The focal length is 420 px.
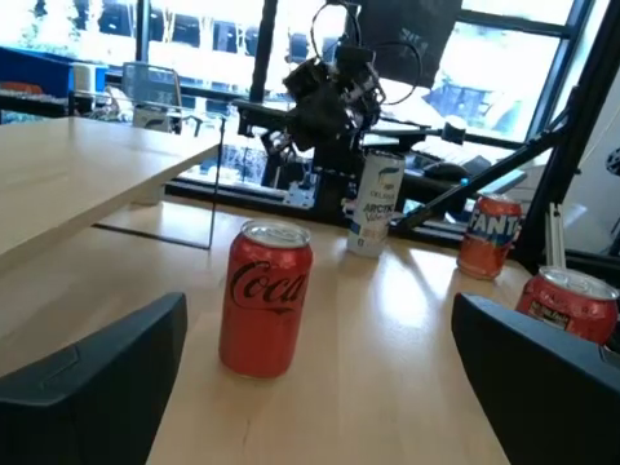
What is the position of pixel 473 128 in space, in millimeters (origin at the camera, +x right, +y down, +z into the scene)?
(1367, -876, 3637)

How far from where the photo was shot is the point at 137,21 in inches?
121.21

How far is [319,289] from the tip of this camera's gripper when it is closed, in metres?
0.409

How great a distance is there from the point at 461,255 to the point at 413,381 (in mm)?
333

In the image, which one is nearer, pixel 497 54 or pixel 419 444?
pixel 419 444

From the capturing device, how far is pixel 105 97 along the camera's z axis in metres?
2.027

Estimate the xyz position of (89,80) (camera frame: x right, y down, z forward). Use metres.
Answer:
(-1.149, -0.791, 2.092)

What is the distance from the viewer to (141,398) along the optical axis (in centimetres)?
8.0

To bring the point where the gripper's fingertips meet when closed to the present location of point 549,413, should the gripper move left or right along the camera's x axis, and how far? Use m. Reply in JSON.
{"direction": "right", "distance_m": 0.039}

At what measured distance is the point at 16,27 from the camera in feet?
9.182

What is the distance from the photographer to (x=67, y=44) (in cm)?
297.3

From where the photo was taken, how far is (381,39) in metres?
1.139

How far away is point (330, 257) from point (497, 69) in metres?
3.510

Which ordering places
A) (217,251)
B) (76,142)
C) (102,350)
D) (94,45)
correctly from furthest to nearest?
(94,45)
(217,251)
(76,142)
(102,350)

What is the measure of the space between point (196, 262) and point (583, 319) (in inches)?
15.71

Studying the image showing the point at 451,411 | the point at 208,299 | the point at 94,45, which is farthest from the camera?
the point at 94,45

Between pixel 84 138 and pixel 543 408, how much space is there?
440 mm

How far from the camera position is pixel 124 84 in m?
2.840

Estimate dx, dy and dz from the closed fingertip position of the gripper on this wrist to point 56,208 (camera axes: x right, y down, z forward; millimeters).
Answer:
(-148, -34, 120)

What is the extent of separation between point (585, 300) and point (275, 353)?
23.8 centimetres

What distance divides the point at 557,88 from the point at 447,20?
2.743m

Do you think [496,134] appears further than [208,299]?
Yes

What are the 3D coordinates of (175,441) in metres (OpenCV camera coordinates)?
(-0.091, 0.140, 0.271)

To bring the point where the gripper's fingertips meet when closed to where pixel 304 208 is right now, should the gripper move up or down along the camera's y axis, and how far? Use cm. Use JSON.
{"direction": "up", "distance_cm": 6.3}

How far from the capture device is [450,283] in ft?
2.004

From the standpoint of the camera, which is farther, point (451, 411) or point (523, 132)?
point (523, 132)

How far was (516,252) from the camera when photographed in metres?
0.777
